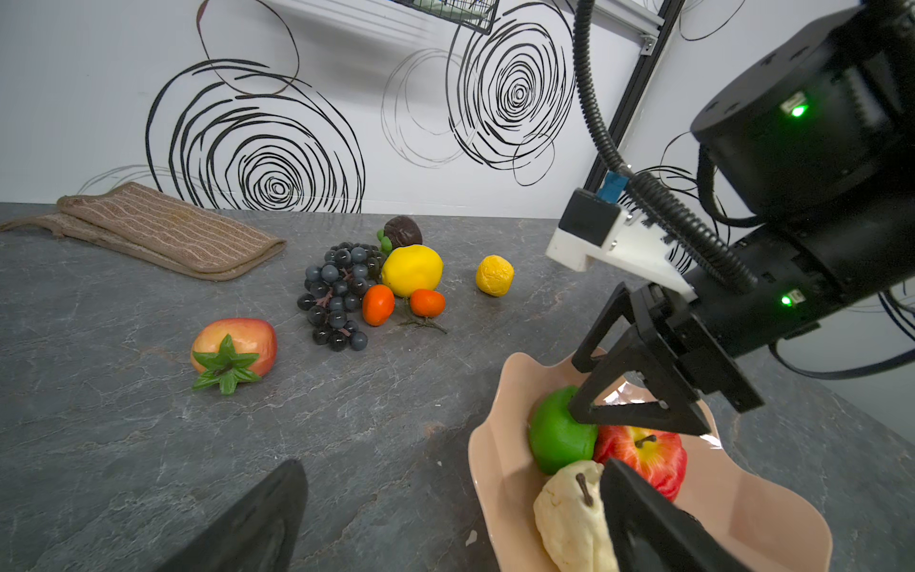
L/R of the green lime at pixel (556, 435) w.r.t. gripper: right
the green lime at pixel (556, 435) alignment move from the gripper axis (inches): 3.2 to the right / 4.5 down
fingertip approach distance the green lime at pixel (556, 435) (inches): 4.3
